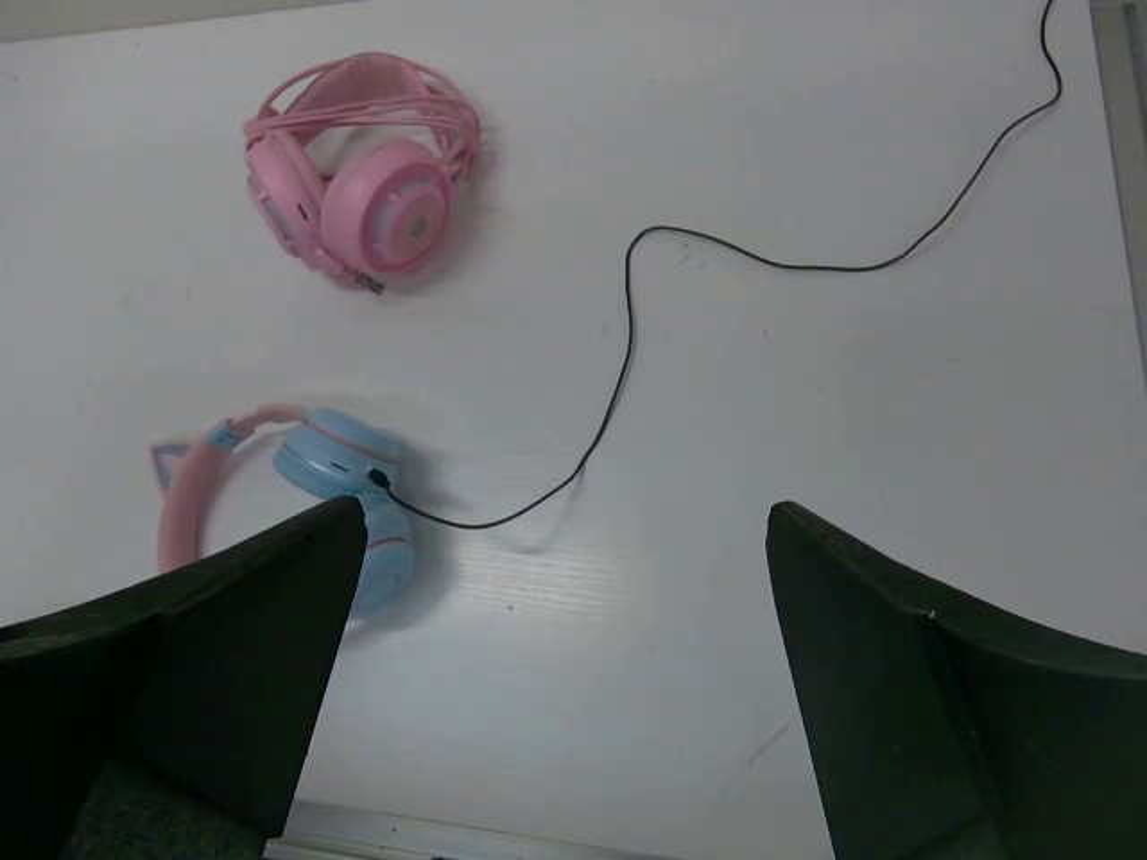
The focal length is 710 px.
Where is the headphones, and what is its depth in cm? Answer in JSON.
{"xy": [361, 224], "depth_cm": 48.8}
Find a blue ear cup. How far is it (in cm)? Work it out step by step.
Location: (328, 455)
Edges: (314, 411), (405, 584)
Apparent span = √((405 - 314)² + (584 - 411)²) = 195 px
True span ≈ 13.0 cm
Depth = focal length × true span / apparent span = 710 × 13.0 / 195 = 47.3 cm
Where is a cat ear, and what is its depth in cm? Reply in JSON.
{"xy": [169, 455], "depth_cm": 56.7}
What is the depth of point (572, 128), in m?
0.583
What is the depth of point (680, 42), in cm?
58.7
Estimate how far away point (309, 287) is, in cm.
58.8
